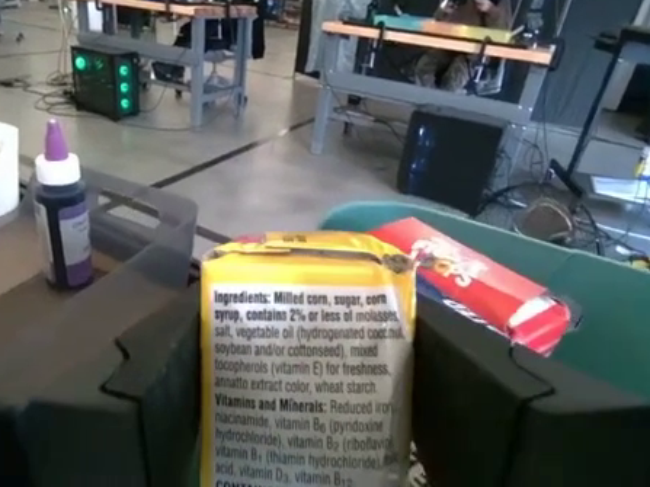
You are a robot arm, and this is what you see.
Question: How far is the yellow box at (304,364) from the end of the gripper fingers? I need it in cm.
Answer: About 2.6 centimeters

